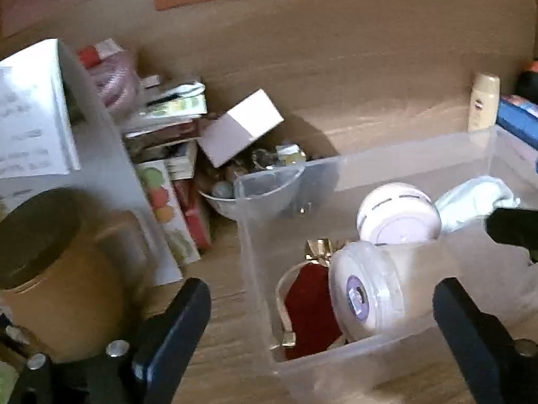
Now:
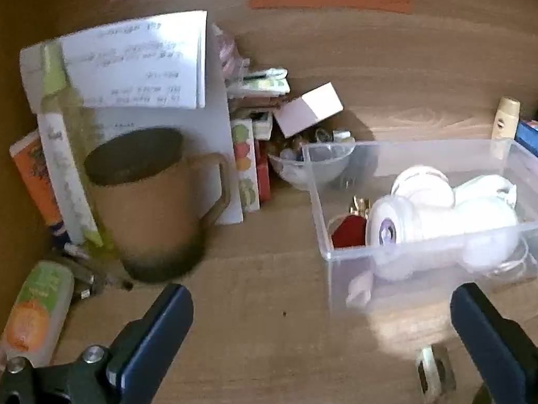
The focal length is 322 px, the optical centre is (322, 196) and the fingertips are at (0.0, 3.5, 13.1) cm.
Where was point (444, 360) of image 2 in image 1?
out of view
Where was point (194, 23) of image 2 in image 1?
[44, 61]
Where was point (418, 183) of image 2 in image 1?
[390, 212]
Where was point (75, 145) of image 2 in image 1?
out of view
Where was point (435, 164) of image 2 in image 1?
[408, 171]
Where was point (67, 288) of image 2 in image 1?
[11, 386]
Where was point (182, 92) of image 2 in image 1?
[50, 154]
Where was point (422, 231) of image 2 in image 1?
[401, 284]
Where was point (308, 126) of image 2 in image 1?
[243, 148]
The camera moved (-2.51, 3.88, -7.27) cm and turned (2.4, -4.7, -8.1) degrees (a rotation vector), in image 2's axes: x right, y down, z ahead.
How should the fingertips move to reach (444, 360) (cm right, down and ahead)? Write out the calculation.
In image 1: out of view, so can't triangulate
Estimated depth ≈ 17.3 cm
Right of the camera ≈ 7.7 cm
Down from the camera ≈ 10.3 cm
Offset = (right, down, depth) − fingertips = (7.7, 10.3, 17.3) − (0.0, 3.5, 13.1) = (7.7, 6.8, 4.2) cm
Would closing now pinch that exact spot? no
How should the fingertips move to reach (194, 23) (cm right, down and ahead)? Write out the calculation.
In image 1: (44, 61)
Lens distortion: too large to triangulate
Estimated depth ≈ 18.1 cm
Right of the camera ≈ -8.6 cm
Down from the camera ≈ -11.6 cm
Offset = (right, down, depth) − fingertips = (-8.6, -11.6, 18.1) − (0.0, 3.5, 13.1) = (-8.6, -15.1, 5.0) cm
Would closing now pinch that exact spot? no
